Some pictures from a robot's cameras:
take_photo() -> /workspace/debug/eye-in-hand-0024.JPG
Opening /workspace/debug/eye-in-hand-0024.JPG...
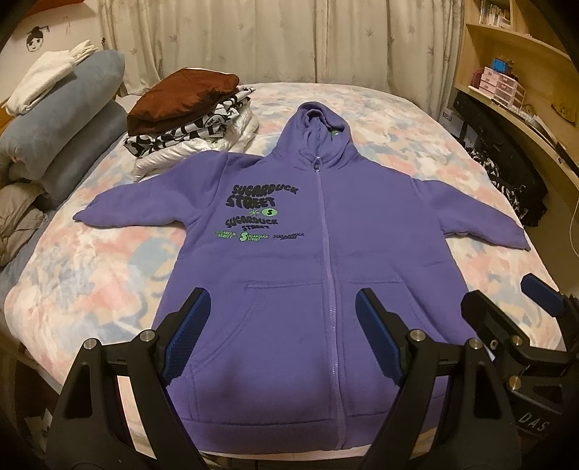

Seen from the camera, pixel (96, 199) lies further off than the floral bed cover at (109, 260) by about 12 cm.
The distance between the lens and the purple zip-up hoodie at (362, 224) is 40 cm.
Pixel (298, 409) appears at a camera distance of 20 cm.
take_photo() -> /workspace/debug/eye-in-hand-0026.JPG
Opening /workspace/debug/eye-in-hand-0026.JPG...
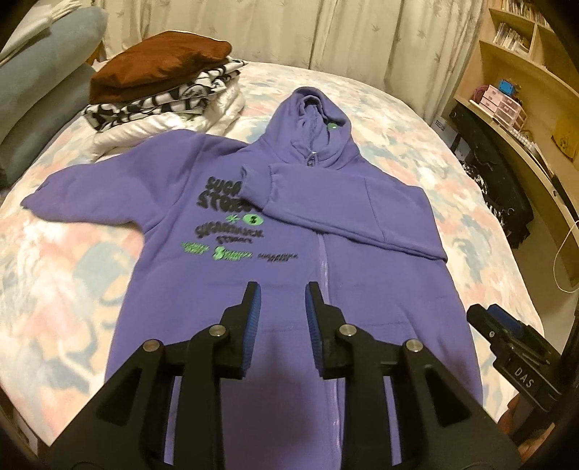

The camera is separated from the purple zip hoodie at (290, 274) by 28 cm.
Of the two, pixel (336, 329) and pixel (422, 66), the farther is pixel (422, 66).
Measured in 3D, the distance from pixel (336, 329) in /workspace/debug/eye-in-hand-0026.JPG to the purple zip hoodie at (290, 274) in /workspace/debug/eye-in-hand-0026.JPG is 20 cm.
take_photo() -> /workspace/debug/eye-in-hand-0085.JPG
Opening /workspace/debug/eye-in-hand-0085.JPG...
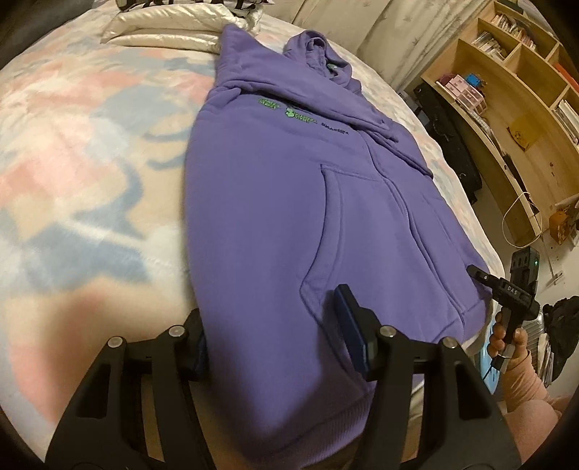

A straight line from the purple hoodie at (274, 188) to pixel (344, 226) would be 6 cm long.
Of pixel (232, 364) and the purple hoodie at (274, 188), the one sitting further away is the purple hoodie at (274, 188).
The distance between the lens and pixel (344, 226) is 17 cm.
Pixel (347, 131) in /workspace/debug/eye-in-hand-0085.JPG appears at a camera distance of 27 cm.
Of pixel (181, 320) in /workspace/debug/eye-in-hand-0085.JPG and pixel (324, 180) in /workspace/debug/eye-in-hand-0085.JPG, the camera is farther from pixel (324, 180) in /workspace/debug/eye-in-hand-0085.JPG.
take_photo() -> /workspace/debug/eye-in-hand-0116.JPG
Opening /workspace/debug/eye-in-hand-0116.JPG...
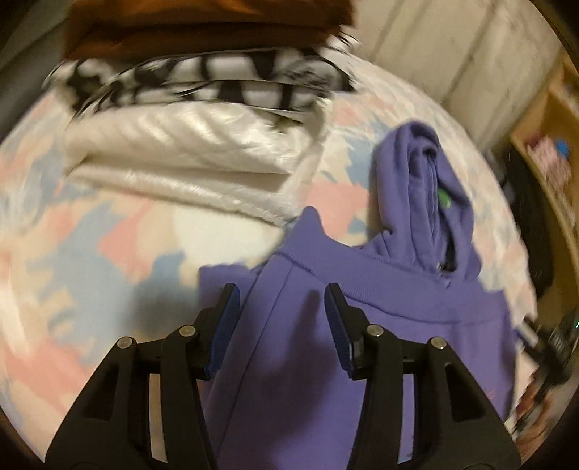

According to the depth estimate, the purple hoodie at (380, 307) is 17 cm from the camera.
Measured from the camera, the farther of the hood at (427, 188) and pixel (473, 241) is pixel (473, 241).
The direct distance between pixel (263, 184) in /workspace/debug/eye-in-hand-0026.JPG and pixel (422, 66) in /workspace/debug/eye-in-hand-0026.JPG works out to 146 cm.
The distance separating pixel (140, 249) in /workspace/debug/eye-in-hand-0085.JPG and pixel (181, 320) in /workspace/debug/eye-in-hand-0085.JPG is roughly 5 cm.
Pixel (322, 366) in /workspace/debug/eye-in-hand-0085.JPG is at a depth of 10 cm.
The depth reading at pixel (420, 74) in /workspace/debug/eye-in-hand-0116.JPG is 84 cm.
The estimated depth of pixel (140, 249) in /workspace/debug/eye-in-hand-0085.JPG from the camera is 11 cm.
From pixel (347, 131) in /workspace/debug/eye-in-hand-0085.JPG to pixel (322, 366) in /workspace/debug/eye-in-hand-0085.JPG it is 27 cm.
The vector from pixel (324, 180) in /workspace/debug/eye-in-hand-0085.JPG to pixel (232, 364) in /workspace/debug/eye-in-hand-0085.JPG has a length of 16 cm.
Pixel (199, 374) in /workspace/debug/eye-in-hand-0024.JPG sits 22 cm from the camera.
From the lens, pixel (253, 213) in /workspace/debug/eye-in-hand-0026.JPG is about 32 cm away.
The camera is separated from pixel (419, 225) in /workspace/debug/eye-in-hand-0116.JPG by 26 cm.
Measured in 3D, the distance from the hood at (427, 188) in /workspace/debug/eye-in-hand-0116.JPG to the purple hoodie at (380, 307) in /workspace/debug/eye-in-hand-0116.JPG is 24 cm.
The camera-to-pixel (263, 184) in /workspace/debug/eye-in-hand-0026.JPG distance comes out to 35 cm.
